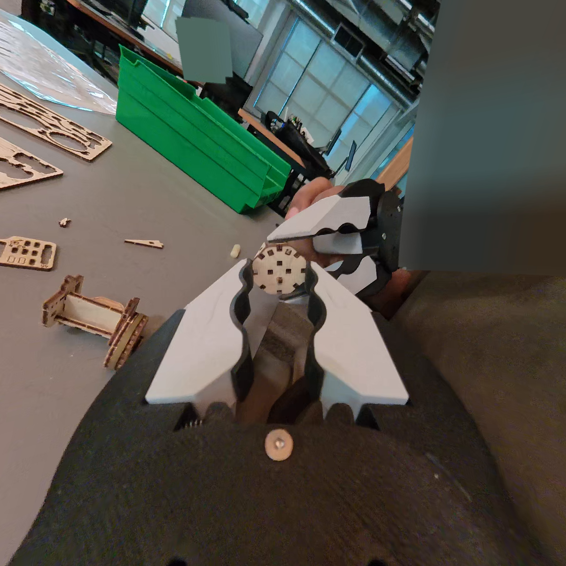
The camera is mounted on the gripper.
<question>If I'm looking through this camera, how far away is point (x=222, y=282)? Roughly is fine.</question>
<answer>11cm.</answer>
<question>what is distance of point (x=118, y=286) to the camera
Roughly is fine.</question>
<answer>19cm.</answer>
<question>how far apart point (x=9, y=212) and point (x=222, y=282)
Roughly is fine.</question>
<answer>19cm.</answer>
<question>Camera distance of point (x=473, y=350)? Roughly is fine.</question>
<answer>16cm.</answer>
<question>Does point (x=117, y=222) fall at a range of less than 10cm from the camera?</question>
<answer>No.</answer>
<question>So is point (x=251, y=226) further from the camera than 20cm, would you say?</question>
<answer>Yes.</answer>
